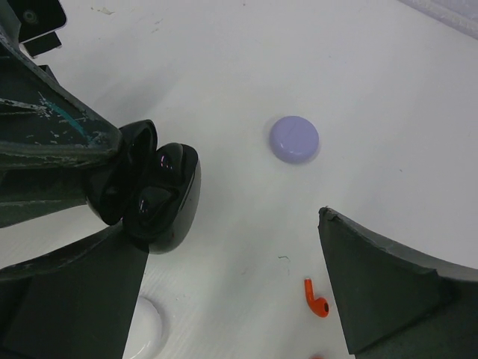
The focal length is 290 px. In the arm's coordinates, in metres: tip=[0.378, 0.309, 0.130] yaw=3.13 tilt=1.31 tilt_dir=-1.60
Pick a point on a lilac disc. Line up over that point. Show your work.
Lilac disc: pixel (294, 136)
Spot straight below the gripper: (225, 253)
Error right in the image ≈ 0.064 m
Error up in the image ≈ 0.109 m
Image right, in the arm's axes = (cos(yaw), sin(yaw)) = (cos(3.13), sin(3.13)) = (-1.000, 0.012)
Image up, in the arm's axes = (-sin(yaw), cos(yaw)) = (-0.012, -1.000)
Move = error right × image right + error up × image up = 0.064 × (-1.000, 0.012) + 0.109 × (-0.012, -1.000) = (-0.065, -0.108) m
Target = tip + move = (0.378, 0.309) + (-0.065, -0.108) = (0.313, 0.201) m
Length of the move = √((-0.065)² + (-0.108)²) = 0.126 m
Lined up before moving (within 0.02 m)? 0.126 ≥ 0.02, so no
